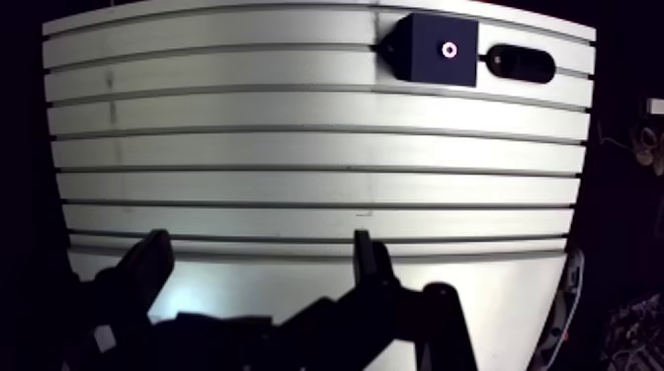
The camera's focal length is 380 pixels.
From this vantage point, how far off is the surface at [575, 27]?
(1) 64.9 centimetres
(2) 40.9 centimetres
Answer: (2) 40.9 centimetres
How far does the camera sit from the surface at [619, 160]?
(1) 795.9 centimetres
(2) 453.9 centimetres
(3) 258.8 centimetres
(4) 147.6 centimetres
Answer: (4) 147.6 centimetres
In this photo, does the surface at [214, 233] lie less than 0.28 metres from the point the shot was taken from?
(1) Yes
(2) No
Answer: (2) No
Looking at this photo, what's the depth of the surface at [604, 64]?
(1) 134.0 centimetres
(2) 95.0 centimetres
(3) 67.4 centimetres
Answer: (1) 134.0 centimetres
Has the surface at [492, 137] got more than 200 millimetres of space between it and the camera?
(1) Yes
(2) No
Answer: (1) Yes
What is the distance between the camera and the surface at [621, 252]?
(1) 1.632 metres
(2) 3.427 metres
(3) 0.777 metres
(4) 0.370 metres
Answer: (1) 1.632 metres
